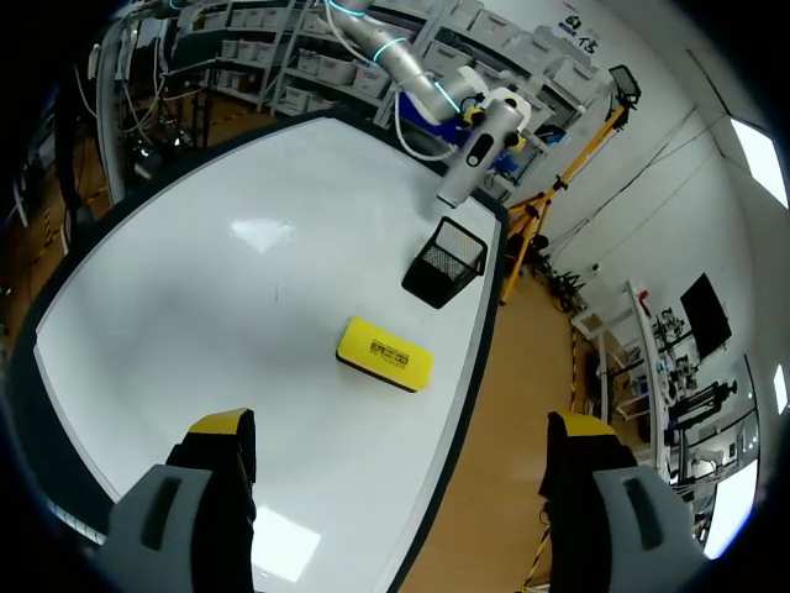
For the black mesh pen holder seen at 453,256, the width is 0.073 metres.
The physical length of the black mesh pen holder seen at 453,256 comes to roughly 0.117 metres.
